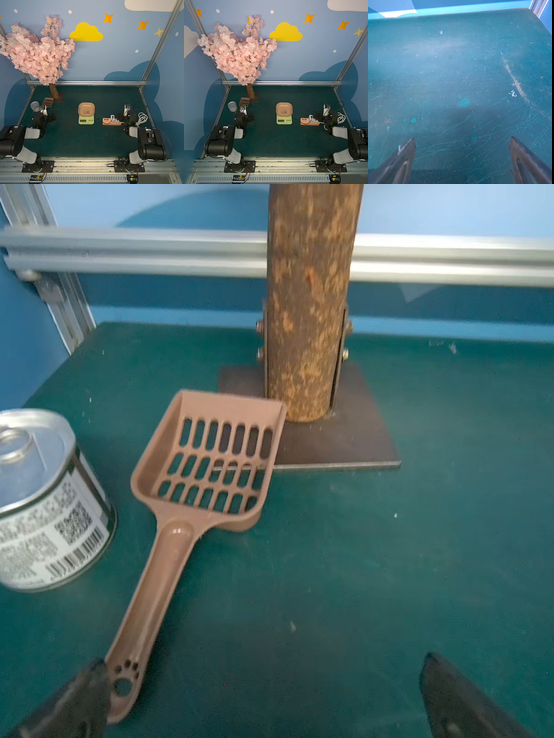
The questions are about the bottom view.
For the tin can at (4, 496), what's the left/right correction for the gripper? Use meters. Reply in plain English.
With respect to the gripper tips, the lateral displacement of the tin can at (4, 496) is 0.119 meters to the left.
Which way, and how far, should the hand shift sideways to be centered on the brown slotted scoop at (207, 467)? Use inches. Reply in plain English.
For the fingers to line up with the brown slotted scoop at (207, 467), the hand should shift 1.7 inches to the left.
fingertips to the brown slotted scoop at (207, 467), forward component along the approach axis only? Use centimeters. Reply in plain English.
In the pointing direction, the distance still to close between the jaws and the brown slotted scoop at (207, 467) is 14.2 centimeters.
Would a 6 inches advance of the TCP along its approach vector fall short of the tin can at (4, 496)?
Nope
